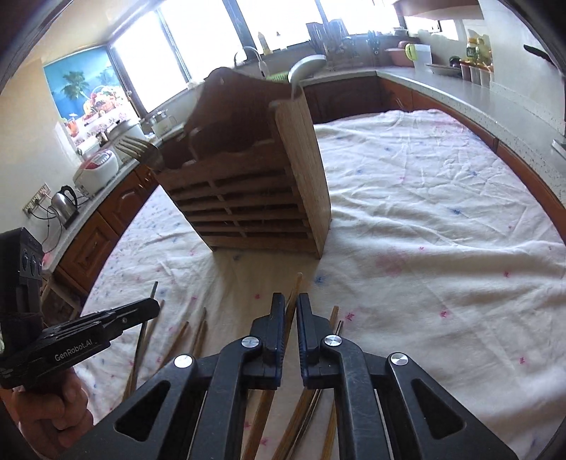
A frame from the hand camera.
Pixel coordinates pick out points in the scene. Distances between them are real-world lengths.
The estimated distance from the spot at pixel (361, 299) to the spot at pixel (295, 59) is 67.3 inches.
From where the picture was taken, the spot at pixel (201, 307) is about 8.0 inches away.
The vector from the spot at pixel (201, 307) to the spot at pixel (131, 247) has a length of 10.4 inches.
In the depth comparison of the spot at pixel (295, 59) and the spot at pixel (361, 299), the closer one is the spot at pixel (361, 299).
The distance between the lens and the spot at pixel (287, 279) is 7.7 inches.
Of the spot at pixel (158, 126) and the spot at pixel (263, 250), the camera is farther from the spot at pixel (158, 126).
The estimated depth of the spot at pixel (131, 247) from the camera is 13.6 inches.
